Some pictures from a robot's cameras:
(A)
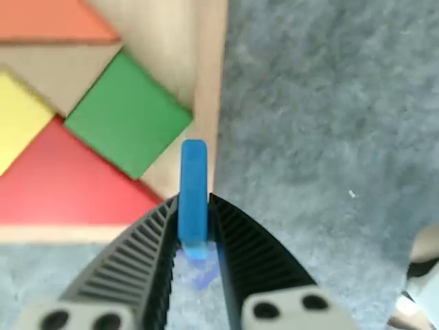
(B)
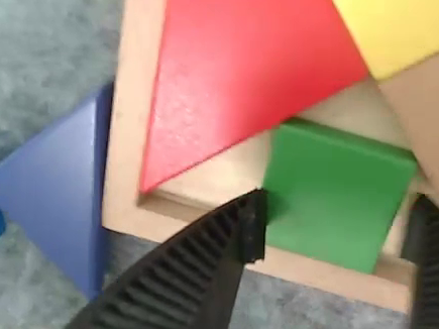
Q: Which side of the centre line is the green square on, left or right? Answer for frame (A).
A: left
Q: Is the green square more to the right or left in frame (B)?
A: right
